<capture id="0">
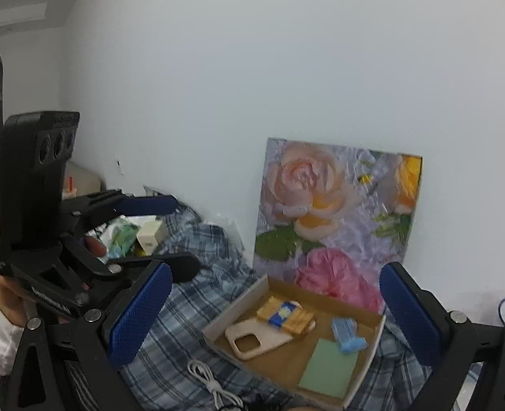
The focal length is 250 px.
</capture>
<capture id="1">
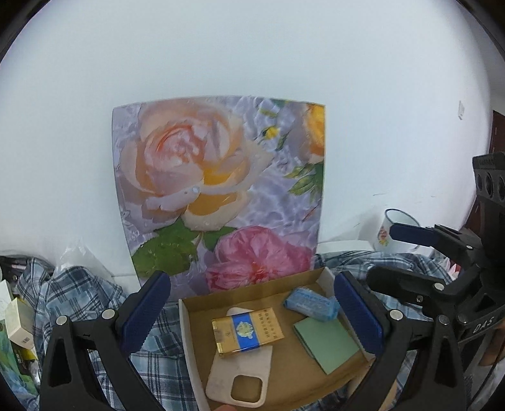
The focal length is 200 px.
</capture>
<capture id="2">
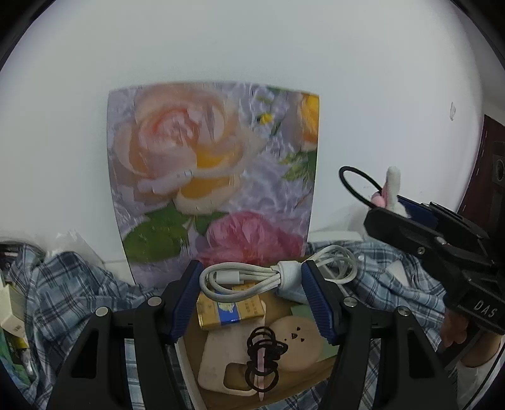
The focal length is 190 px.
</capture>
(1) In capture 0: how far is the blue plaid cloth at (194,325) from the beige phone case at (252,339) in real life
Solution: around 112 millimeters
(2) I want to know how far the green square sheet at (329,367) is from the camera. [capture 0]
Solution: around 295 millimeters
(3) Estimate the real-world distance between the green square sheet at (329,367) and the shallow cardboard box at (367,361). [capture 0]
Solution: around 57 millimeters
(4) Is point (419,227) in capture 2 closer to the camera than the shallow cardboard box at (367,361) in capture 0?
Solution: yes
